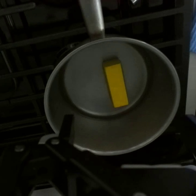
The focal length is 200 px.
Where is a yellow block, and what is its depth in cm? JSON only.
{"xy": [116, 83], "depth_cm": 33.6}
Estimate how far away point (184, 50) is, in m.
0.348
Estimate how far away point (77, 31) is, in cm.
32.1
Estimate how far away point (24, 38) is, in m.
0.336
